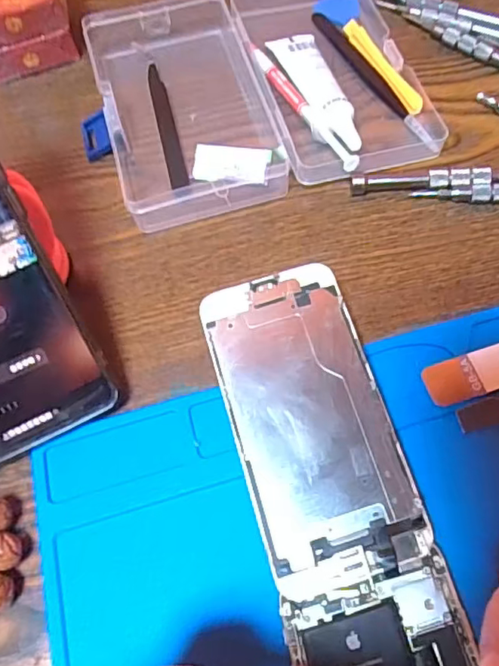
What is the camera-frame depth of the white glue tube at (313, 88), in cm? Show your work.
Edges: (273, 40), (359, 150)
Physical size across the line of sight: about 8.0 cm
Size in the image = sqrt((359 - 273)^2 + (150 - 40)^2) = 140 px
Focal length: about 560 px
Distance from the camera = focal length * physical size / size in the image = 560 * 8.0 / 140 = 32.0 cm
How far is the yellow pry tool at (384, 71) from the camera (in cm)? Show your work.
Edges: (347, 22), (421, 111)
Physical size across the line of sight: about 6.9 cm
Size in the image = sqrt((421 - 347)^2 + (111 - 22)^2) = 116 px
Distance from the camera = focal length * physical size / size in the image = 560 * 6.9 / 116 = 33.3 cm
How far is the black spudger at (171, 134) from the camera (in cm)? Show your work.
Edges: (153, 63), (181, 188)
Physical size across the line of sight: about 7.3 cm
Size in the image = sqrt((181 - 153)^2 + (188 - 63)^2) = 128 px
Distance from the camera = focal length * physical size / size in the image = 560 * 7.3 / 128 = 31.9 cm
